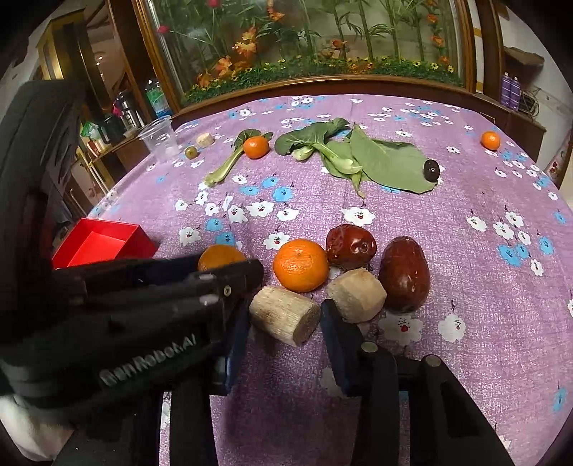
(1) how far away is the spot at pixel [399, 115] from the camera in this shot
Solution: The camera is 315 mm from the spot at pixel [399, 115].
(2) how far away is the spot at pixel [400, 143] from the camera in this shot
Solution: The camera is 227 mm from the spot at pixel [400, 143].
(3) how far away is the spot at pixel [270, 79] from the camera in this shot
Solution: The camera is 948 mm from the spot at pixel [270, 79].
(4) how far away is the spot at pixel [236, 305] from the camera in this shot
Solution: The camera is 110 mm from the spot at pixel [236, 305].
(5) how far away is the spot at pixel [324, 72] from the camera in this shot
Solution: The camera is 870 mm from the spot at pixel [324, 72].
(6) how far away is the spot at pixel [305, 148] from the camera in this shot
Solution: The camera is 246 mm from the spot at pixel [305, 148].
